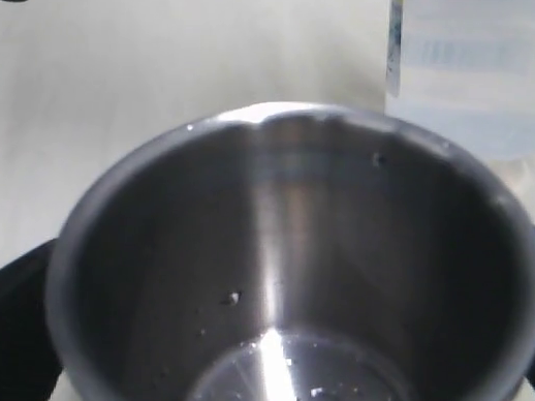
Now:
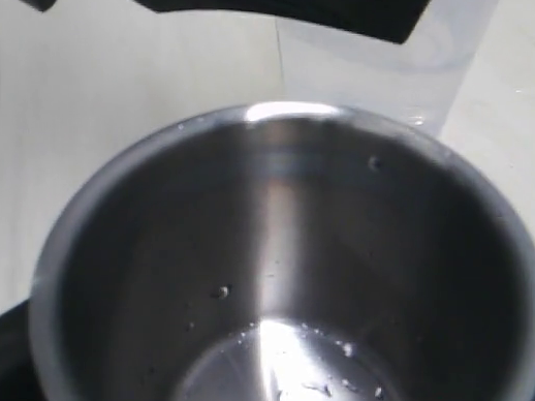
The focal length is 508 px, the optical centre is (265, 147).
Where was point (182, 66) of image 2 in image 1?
[309, 66]
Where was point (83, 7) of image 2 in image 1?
[203, 12]
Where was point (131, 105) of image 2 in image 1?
[259, 97]
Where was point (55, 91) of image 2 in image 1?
[179, 79]
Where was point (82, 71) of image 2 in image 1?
[206, 64]
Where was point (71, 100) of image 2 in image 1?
[197, 88]
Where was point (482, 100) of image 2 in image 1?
out of view
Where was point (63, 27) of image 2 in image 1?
[185, 27]
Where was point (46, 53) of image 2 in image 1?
[170, 47]
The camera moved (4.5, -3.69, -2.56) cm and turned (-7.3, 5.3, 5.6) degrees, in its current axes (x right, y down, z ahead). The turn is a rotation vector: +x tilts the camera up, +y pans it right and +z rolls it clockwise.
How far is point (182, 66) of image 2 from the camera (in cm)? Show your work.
Match in image 1: (309, 66)
Lens distortion: small
Corrected for the turn = (309, 66) rotated by (7.3, -5.3, -5.6) degrees = (251, -3)
Disparity in x = 251 - 182 = 69 px
Pixels from centre = 251 - 265 = -14 px
Depth = (focal length * move right - pixels from centre * move ahead) / disparity = (508 * 4.5 - (-14) * (-2.56)) / 69 = (2286 - 35.84) / 69 = 2250.16 / 69 = 32.6 cm
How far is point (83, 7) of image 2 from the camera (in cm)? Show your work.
Match in image 1: (203, 12)
Lens distortion: small
Corrected for the turn = (203, 12) rotated by (7.3, -5.3, -5.6) degrees = (134, -54)
Disparity in y = -54 - 7 = -61 px
Pixels from centre = -54 - 147 = -201 px
Depth = (focal length * move down - pixels from centre * move ahead) / disparity = (508 * (-3.69) - (-201) * (-2.56)) / (-61) = (-1874.52 - 514.56) / (-61) = -2389.08 / (-61) = 39.2 cm
